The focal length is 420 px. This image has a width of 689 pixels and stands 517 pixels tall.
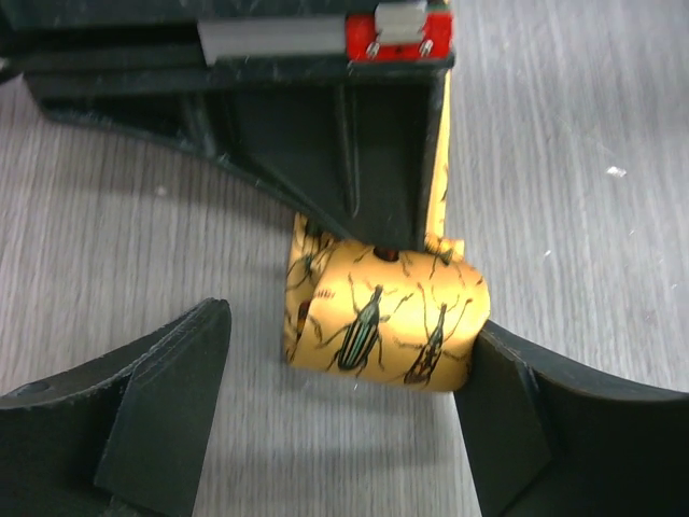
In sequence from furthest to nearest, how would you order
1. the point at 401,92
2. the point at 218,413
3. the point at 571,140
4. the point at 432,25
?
the point at 571,140, the point at 218,413, the point at 401,92, the point at 432,25

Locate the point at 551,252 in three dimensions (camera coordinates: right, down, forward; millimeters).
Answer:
(86, -3, 174)

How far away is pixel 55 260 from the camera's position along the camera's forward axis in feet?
0.494

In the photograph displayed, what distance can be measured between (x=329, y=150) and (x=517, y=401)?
77 millimetres

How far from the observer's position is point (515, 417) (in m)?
0.090

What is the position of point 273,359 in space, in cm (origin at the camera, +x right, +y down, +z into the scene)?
(-2.6, 3.5, 15.2)

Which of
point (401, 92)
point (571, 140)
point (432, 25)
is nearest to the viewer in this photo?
point (432, 25)

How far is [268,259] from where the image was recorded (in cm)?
16.0

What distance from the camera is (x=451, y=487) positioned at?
14.9 centimetres

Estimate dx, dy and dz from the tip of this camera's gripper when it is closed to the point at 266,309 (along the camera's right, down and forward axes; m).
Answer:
(-0.026, 0.000, 0.006)

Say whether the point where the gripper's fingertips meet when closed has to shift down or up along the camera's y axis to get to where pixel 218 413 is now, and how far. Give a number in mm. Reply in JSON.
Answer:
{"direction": "down", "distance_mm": 34}

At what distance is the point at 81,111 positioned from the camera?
0.102 m

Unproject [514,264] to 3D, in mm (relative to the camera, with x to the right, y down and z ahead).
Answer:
(68, 1, 171)

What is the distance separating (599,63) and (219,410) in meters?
0.228

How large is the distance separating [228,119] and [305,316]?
6.9cm

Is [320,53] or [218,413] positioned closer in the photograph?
[320,53]

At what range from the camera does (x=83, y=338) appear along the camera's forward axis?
0.478 feet

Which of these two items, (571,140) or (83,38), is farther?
(571,140)

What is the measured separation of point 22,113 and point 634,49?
10.79 inches

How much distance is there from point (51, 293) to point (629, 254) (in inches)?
8.96

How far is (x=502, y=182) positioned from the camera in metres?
0.179

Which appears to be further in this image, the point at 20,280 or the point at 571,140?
the point at 571,140

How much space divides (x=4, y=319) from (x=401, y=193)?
14.1 cm

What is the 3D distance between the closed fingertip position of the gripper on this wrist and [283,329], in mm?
20

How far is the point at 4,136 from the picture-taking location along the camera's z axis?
0.521 feet

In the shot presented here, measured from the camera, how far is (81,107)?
10.3 cm

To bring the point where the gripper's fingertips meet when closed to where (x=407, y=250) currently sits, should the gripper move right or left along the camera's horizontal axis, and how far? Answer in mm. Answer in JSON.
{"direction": "right", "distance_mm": 23}
